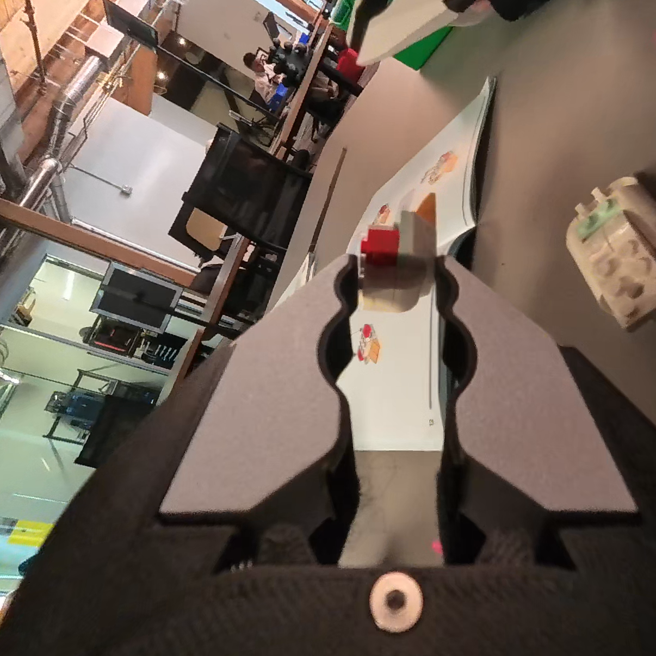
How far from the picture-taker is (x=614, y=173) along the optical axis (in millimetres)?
156

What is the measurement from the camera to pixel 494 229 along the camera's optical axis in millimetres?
219

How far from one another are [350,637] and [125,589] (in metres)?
0.030

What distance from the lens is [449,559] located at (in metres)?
0.168

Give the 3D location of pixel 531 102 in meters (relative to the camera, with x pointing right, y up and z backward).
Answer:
(0.117, 0.130, -0.228)

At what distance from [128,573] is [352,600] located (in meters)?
0.030

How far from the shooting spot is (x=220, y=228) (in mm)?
2823

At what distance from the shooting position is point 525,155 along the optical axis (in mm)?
217

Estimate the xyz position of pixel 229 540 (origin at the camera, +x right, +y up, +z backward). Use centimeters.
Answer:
(-1.3, -2.9, -6.5)

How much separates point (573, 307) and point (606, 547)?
11.9 cm

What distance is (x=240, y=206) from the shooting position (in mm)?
2166

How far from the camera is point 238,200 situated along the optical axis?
2.162m

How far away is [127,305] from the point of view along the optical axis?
7.018 feet

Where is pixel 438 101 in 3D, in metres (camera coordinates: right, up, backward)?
(0.100, 0.204, -0.369)

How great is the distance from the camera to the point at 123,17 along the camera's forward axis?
9.510 feet
